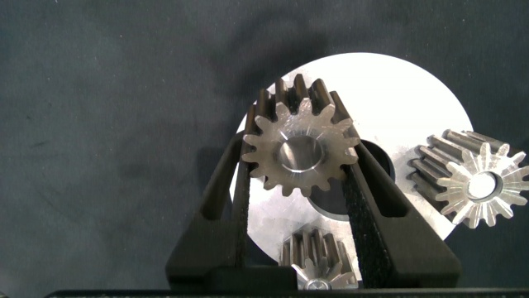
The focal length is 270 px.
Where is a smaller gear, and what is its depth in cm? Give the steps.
Pixel: (469, 176)
Endpoints: (455, 224), (484, 136)
Apparent span = √((484 - 455)² + (224 - 136)²) = 93 px
Actual span ≈ 4.2 cm
Depth = focal length × actual span / apparent span = 270 × 4.2 / 93 = 12.2 cm
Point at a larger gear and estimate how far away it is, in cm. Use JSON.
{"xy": [303, 162], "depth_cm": 10.1}
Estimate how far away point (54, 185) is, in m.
0.17
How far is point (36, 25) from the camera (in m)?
0.14
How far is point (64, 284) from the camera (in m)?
0.20
